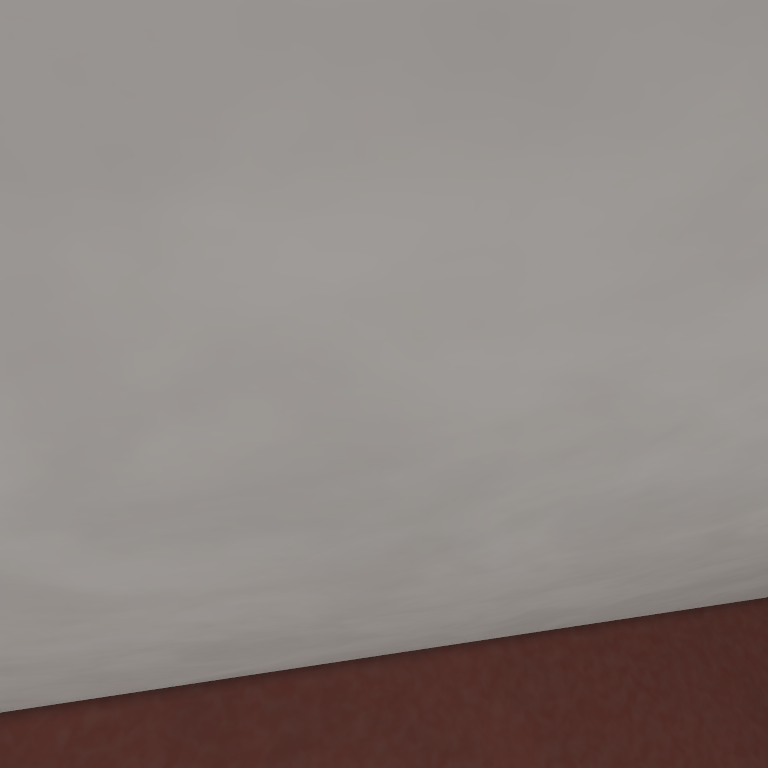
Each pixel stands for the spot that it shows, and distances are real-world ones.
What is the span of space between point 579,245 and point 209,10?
22.1cm

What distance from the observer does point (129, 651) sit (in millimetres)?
1089

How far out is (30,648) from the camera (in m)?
0.93

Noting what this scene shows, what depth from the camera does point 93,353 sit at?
1.057 feet

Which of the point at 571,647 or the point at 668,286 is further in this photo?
the point at 571,647

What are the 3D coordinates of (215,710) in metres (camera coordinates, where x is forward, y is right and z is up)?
(1.640, -0.519, -1.005)

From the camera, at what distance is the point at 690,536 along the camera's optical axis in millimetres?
1027

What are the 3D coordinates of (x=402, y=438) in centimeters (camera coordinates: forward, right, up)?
(48.3, 1.7, -4.9)

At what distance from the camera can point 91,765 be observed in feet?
4.93

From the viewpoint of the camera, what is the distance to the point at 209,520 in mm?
572

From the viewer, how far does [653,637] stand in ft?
6.87

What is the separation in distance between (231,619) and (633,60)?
1.03 m

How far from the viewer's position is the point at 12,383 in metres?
0.33

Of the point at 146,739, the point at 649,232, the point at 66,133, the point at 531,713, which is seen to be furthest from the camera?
the point at 531,713

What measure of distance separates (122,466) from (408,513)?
1.111 ft

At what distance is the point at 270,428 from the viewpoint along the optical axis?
1.412 ft

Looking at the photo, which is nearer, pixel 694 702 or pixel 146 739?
pixel 146 739

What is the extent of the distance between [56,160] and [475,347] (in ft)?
0.87

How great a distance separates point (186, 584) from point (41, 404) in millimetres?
487

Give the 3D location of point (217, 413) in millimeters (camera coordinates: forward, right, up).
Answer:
(399, -125, -22)

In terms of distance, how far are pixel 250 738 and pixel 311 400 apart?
165.4 cm

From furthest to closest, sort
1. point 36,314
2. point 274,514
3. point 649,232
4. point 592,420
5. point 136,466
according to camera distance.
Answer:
point 274,514
point 592,420
point 136,466
point 649,232
point 36,314

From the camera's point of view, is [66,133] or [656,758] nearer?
[66,133]
